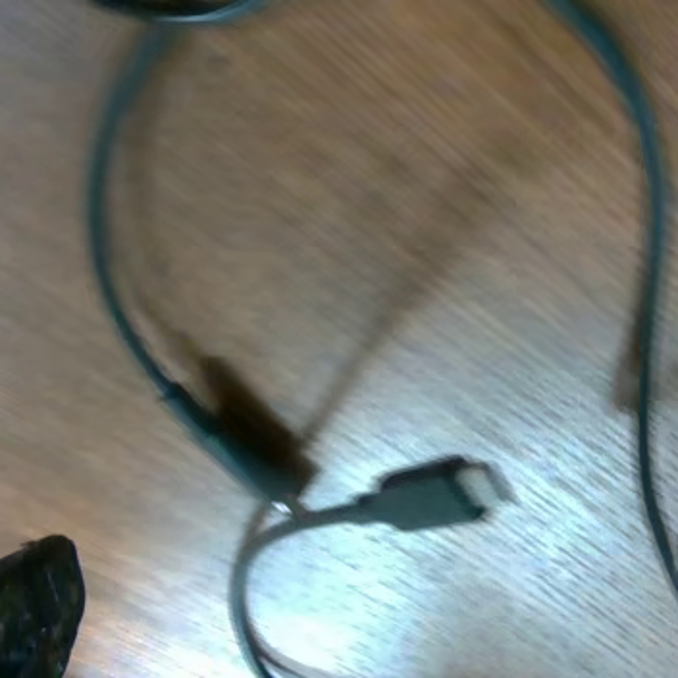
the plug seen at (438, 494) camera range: 16.6 cm
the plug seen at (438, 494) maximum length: 3.8 cm
